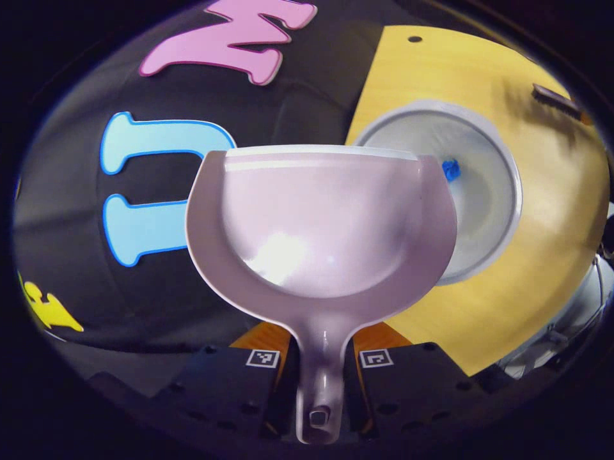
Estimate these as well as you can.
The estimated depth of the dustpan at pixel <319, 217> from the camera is 155 millimeters.
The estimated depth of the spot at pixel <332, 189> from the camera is 155 millimeters.
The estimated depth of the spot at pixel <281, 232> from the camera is 155 millimeters.
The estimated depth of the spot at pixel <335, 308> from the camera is 125 millimeters.
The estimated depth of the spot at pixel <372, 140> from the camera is 243 millimeters.
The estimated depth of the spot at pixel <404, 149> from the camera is 224 millimeters.
